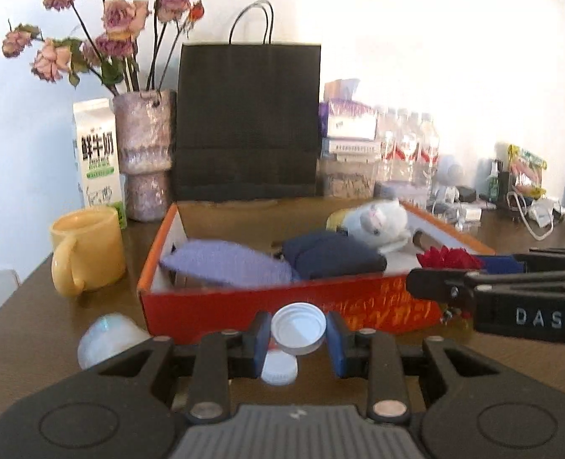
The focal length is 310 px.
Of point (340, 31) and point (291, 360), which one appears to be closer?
point (291, 360)

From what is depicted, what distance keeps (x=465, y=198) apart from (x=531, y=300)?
73.5cm

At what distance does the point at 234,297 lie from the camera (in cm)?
21.3

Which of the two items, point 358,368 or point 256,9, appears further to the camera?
point 256,9

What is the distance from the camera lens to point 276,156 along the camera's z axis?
1.829 feet

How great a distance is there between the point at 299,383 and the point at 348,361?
147 millimetres

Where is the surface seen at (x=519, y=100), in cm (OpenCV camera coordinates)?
(72.4, -41.0, 70.2)

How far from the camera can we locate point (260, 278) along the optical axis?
0.286 metres

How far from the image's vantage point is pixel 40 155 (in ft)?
1.889

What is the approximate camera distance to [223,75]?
502 millimetres

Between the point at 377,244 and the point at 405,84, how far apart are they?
51.6 cm

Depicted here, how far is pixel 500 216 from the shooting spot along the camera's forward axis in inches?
26.08

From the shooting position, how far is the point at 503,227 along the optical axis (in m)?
0.580

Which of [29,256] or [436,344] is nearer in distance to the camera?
[436,344]

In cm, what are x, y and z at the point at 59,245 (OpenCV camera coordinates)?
(-24.3, 1.5, 27.8)

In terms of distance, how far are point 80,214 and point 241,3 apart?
1.735ft

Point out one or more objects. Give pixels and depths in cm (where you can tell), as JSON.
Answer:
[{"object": "purple cloth", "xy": [226, 266], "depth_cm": 28.7}, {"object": "crumpled clear bottle", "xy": [106, 340]}, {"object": "white plush toy", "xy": [378, 222], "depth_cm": 32.7}, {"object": "white bottle cap", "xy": [299, 327]}, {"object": "dark blue pouch", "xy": [331, 258], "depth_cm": 27.8}, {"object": "box", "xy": [284, 301]}]

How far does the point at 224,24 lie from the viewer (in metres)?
0.555
